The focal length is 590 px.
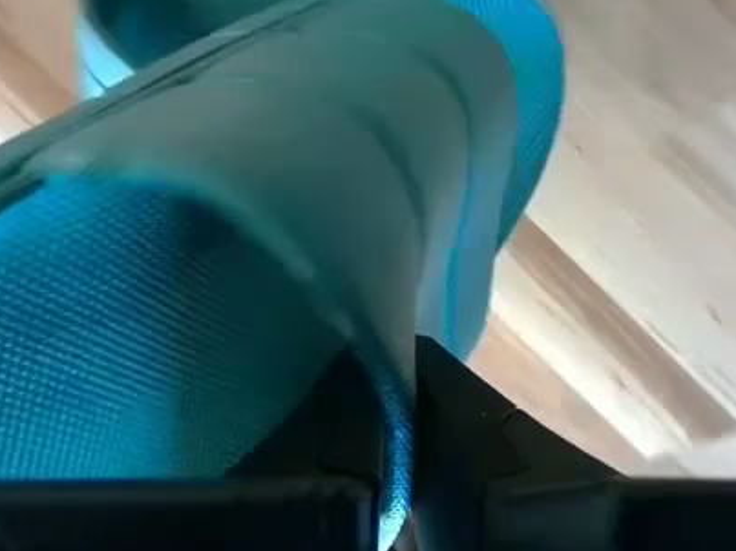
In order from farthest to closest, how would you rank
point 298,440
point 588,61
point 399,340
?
point 588,61 → point 399,340 → point 298,440

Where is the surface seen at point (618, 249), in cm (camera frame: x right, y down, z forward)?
(9.2, -1.0, 22.0)

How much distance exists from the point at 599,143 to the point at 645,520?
186 millimetres

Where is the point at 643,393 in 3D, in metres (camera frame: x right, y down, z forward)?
(0.114, 0.049, 0.250)

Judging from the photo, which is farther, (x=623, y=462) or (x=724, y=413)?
(x=623, y=462)

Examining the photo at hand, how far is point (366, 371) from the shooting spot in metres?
0.085

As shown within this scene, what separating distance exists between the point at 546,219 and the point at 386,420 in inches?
6.61

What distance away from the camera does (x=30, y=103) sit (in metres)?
0.317

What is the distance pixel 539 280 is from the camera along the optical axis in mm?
241

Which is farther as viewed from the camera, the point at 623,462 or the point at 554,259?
the point at 623,462

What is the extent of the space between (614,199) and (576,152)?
22 millimetres

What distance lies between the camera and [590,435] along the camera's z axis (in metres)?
0.275

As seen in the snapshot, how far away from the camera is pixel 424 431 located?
0.265 feet

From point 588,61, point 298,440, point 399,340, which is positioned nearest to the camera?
point 298,440

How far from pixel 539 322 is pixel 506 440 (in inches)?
7.62

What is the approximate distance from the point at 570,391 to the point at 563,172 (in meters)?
0.105

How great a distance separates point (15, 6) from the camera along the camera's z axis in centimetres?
28.2

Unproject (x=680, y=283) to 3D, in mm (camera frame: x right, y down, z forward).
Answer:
(112, 3, 217)

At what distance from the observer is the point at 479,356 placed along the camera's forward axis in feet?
0.917

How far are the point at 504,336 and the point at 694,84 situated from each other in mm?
126

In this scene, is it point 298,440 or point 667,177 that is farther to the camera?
point 667,177

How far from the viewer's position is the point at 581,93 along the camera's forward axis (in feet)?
0.639

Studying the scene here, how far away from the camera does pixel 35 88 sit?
0.310 metres
